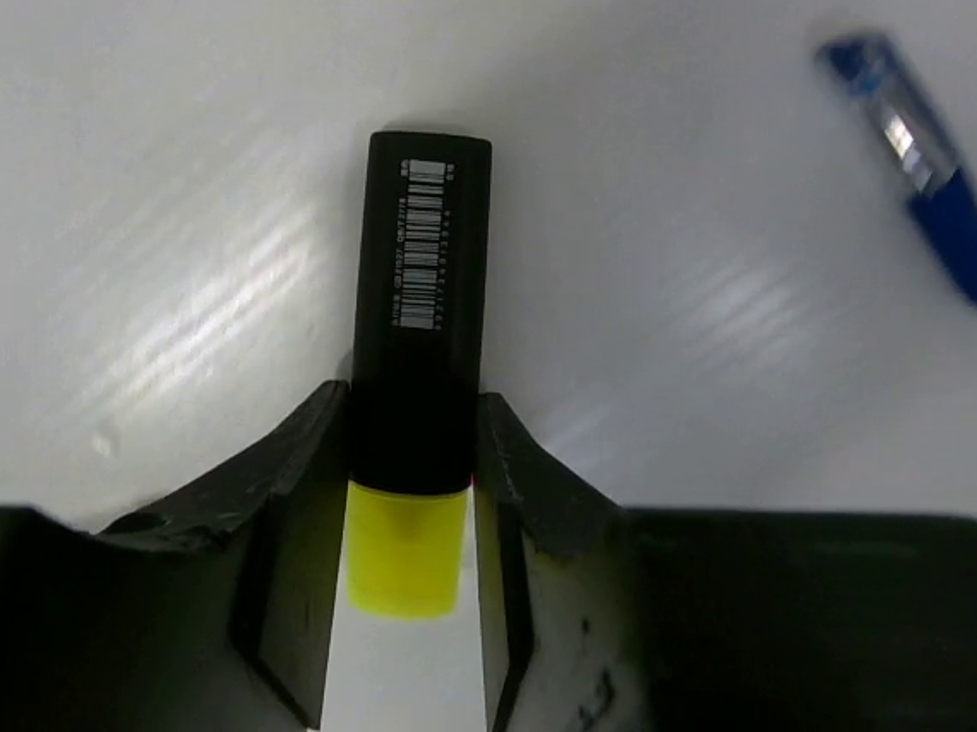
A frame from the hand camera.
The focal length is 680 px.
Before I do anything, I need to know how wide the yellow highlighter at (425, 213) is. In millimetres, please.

Roughly 25 mm

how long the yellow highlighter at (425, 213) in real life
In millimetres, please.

Roughly 101 mm

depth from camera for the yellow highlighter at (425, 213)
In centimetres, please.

Roughly 12.8 cm

